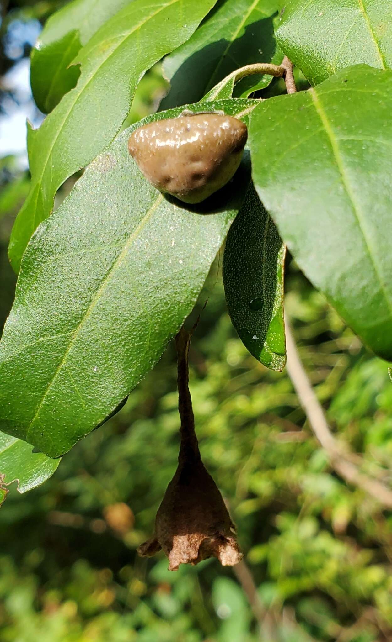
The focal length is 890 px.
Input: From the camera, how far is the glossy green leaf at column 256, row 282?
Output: 110 mm.
